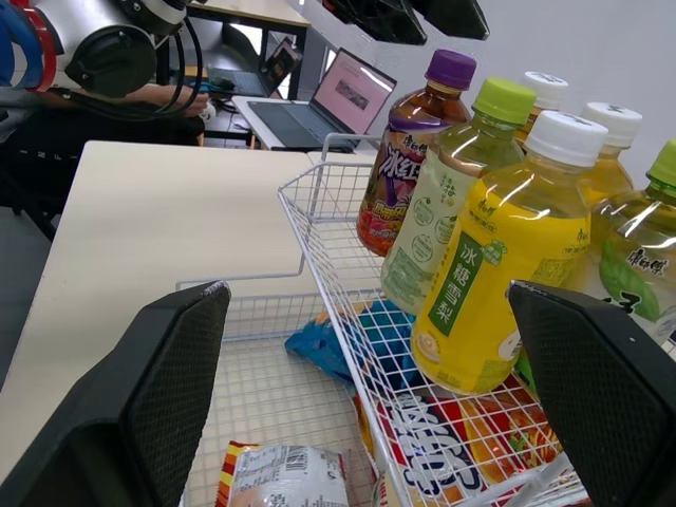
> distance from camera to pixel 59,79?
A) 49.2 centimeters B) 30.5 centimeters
B
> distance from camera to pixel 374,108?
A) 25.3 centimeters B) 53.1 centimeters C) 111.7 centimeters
C
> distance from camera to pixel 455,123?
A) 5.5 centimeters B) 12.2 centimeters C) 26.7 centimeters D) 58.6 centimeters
C
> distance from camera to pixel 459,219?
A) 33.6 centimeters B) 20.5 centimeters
B
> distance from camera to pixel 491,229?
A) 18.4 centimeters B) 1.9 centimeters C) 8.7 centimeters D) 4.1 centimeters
A
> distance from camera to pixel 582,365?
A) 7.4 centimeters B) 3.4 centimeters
A
